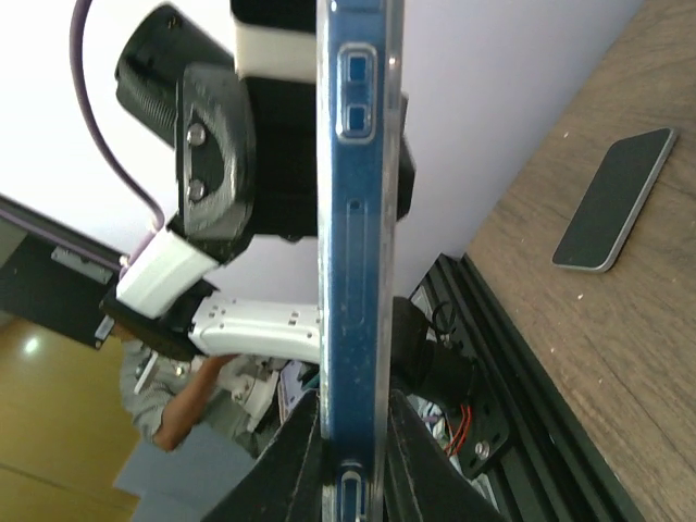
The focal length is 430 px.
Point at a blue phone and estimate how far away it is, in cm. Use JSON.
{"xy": [359, 32], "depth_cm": 5.6}
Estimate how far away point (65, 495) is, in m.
2.66
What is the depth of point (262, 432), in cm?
141.3
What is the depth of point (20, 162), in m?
0.68
